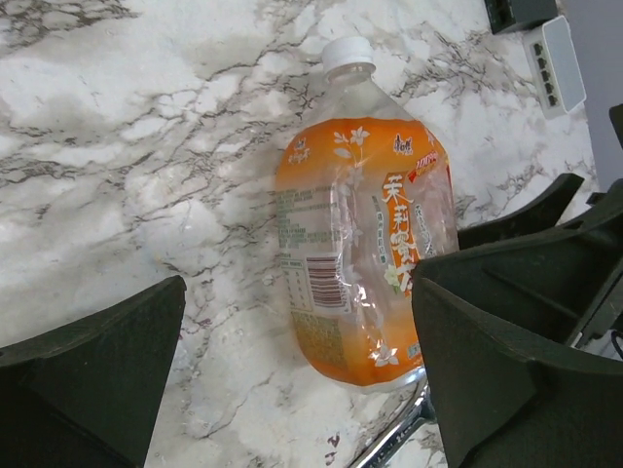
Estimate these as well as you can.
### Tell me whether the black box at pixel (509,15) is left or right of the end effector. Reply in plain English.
Measured against the claw, the black box at pixel (509,15) lies right.

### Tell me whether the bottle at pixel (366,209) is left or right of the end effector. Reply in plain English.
Measured against the claw, the bottle at pixel (366,209) lies right.

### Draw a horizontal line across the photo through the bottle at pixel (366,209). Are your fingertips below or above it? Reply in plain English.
In the photo, the fingertips are below the bottle at pixel (366,209).

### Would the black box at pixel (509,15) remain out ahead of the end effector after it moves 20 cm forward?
yes

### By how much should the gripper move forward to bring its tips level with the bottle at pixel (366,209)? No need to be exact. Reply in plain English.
Measured along the approach axis, the fingertips are short of the bottle at pixel (366,209) by 5 cm.

